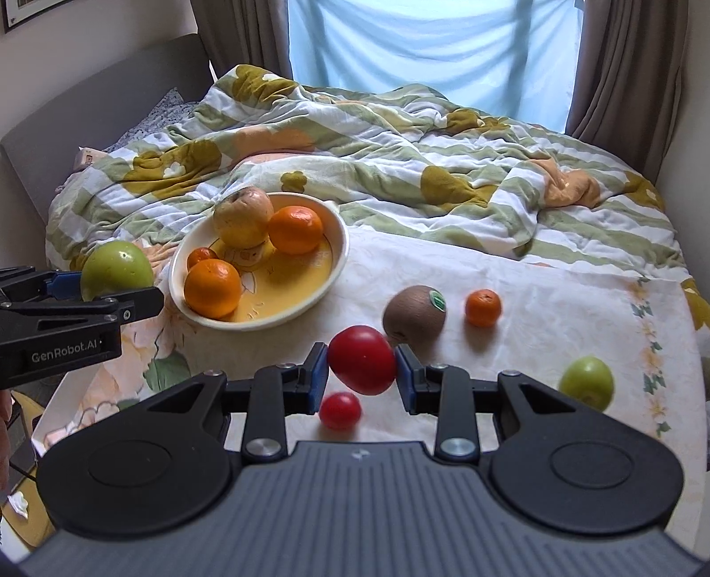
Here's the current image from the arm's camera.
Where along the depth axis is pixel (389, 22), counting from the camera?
110.9 cm from the camera.
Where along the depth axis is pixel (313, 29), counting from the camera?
122.2 cm from the camera.
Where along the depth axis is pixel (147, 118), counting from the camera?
101.1 cm from the camera.
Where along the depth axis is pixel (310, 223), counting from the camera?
33.1 cm from the camera.
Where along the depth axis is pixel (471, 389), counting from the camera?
8.3 cm from the camera.
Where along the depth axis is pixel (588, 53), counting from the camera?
79.3 cm from the camera.
